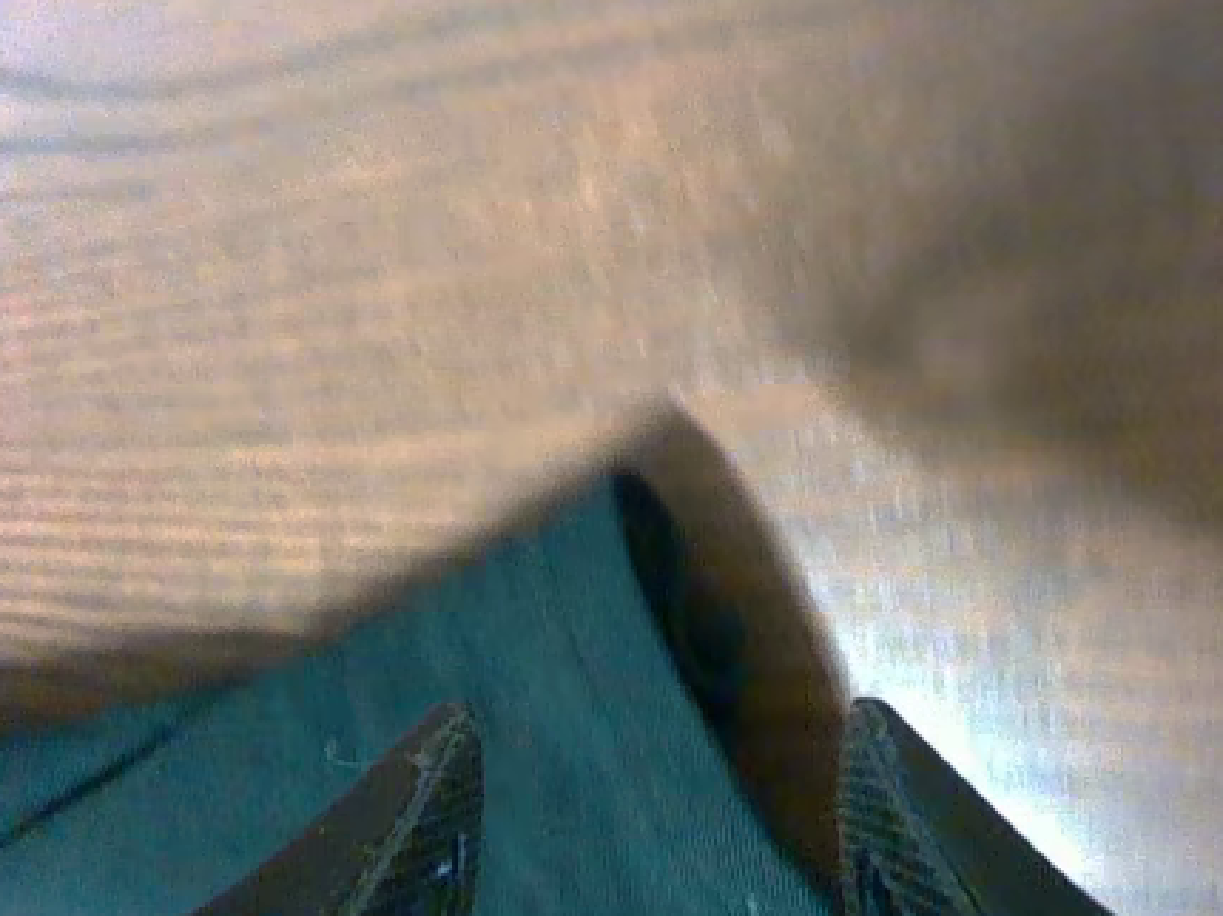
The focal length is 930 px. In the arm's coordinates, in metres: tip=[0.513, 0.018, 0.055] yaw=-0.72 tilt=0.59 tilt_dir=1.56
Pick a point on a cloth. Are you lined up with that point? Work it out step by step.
Cloth: pixel (46, 840)
Going straight down, the gripper lands at: (815, 648)
Error right in the image ≈ -0.177 m
Error up in the image ≈ -0.059 m
Image right, in the arm's axes = (cos(yaw), sin(yaw)) = (cos(-0.72), sin(-0.72)) = (0.752, -0.659)
Image up, in the arm's axes = (-sin(yaw), cos(yaw)) = (0.659, 0.752)
Move = error right * image right + error up * image up = -0.177 * (0.752, -0.659) + (-0.059) * (0.659, 0.752) = (-0.172, 0.072) m
Target = tip + move = (0.513, 0.018) + (-0.172, 0.072) = (0.341, 0.090) m
Distance to move = sqrt((-0.172)^2 + 0.072^2) = 0.186 m
Lined up (within 0.02 m)? 0.186 >= 0.02, so no
